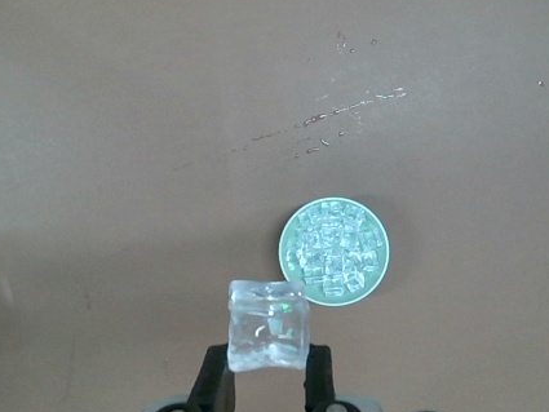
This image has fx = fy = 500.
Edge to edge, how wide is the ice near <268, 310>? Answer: Approximately 2.6 cm
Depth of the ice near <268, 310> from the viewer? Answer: Approximately 16.6 cm
